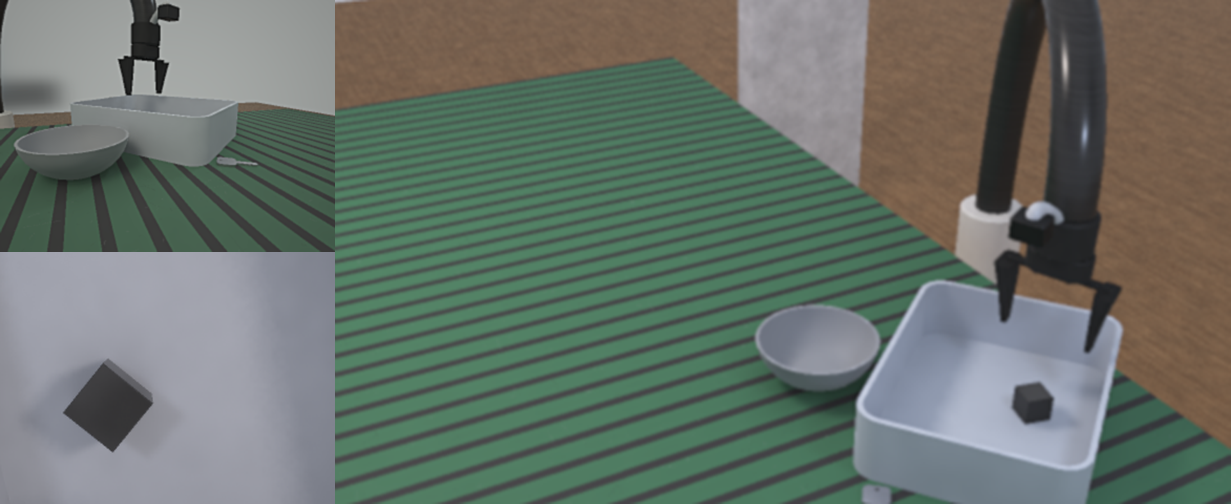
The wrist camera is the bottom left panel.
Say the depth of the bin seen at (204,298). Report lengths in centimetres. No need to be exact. 22 centimetres
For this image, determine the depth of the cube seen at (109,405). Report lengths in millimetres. 190 millimetres
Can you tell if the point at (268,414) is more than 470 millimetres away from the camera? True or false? False
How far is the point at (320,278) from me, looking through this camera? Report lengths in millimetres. 219 millimetres
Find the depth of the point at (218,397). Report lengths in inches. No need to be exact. 9 inches
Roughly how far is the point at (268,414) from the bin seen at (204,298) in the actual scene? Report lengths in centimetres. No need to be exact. 7 centimetres
